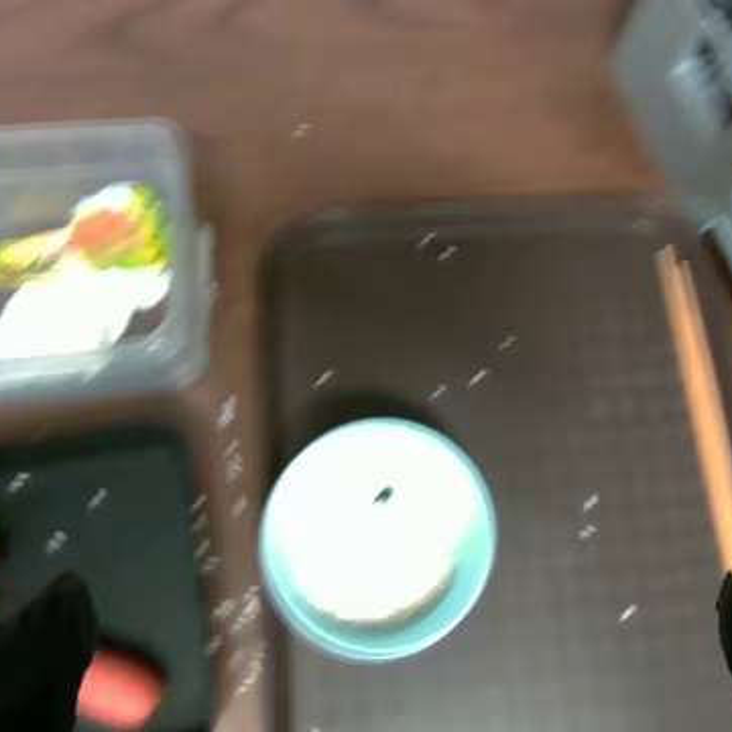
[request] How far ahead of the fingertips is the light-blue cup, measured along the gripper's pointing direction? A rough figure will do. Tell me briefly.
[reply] The approach depth from the fingertips to the light-blue cup is about 7 inches.
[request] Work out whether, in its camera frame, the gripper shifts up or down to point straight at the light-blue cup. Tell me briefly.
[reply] In image space, the end effector points at the light-blue cup after moving down.
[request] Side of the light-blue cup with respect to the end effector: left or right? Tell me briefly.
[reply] Relative to the gripper, the light-blue cup is on the left.
